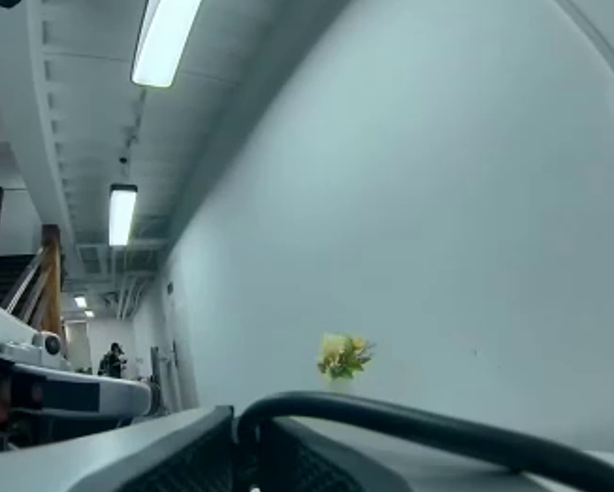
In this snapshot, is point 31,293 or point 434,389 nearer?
point 434,389

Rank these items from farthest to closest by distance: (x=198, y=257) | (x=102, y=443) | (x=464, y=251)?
(x=198, y=257), (x=464, y=251), (x=102, y=443)

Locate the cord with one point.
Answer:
(486, 442)

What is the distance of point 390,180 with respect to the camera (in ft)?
2.76

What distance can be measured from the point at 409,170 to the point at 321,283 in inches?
20.30

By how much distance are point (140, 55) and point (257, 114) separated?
678 millimetres

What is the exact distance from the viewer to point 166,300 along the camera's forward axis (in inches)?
126.39

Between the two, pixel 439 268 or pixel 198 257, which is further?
pixel 198 257

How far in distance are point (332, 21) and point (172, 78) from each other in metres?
0.70

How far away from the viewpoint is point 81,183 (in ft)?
6.48

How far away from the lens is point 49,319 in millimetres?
1703

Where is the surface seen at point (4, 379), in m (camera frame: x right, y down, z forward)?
(-0.196, 0.088, 0.108)

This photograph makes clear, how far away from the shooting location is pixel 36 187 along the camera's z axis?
1504 millimetres

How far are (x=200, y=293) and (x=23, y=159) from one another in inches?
65.80

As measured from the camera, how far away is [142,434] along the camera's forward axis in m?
0.07

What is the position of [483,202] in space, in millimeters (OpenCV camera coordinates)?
(413, -103, 636)

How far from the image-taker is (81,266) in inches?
120.45

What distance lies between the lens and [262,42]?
138.0 cm
